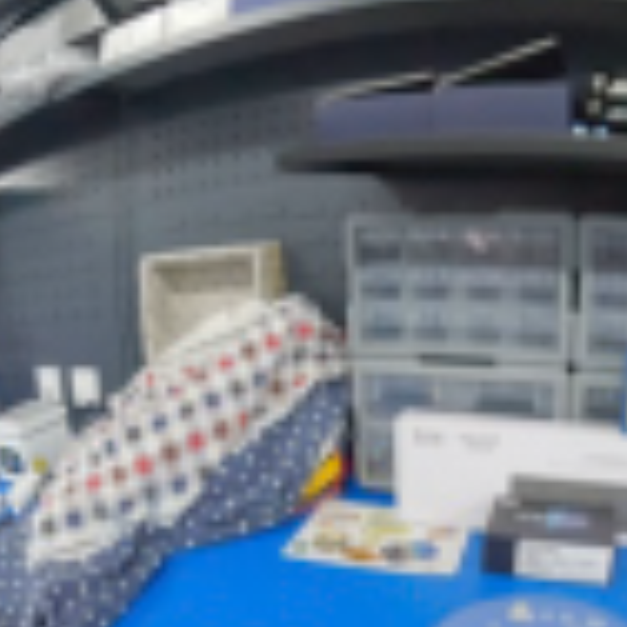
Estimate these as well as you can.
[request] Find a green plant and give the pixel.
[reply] Not in frame
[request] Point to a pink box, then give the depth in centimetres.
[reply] Not found
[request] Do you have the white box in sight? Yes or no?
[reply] Yes
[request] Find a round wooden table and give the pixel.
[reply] No round wooden table in view
